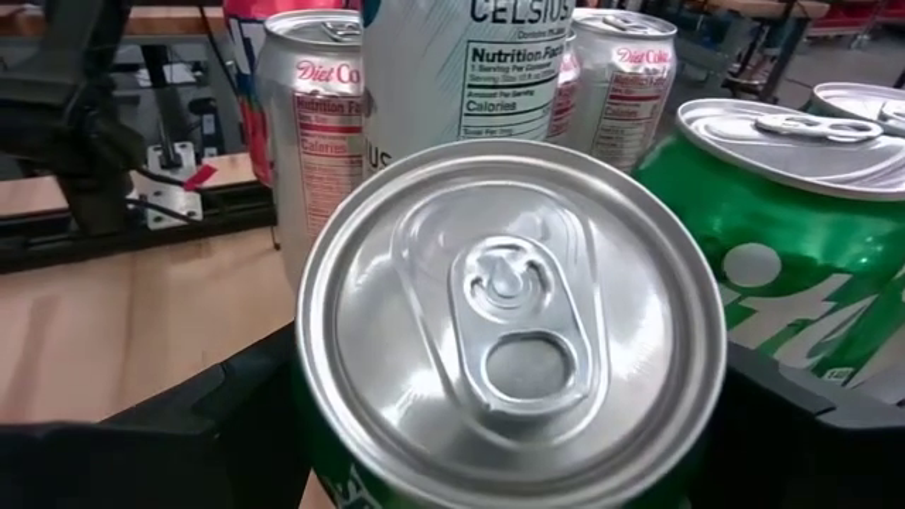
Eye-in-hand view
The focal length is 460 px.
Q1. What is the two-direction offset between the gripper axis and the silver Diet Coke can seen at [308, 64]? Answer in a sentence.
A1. It's 0.058 m to the left and 0.060 m up.

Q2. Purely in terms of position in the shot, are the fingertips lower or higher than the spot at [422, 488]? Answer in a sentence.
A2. In the shot, the fingertips appear higher than the spot at [422, 488].

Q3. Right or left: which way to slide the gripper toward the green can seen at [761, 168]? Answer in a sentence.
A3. I'd say right.

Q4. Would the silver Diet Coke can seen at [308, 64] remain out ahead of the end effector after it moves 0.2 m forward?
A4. Nope

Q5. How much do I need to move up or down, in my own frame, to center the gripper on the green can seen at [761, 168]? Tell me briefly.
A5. 0.037 m up in the tool frame.

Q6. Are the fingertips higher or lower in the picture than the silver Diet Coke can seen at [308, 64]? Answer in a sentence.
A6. The fingertips are lower in the picture.

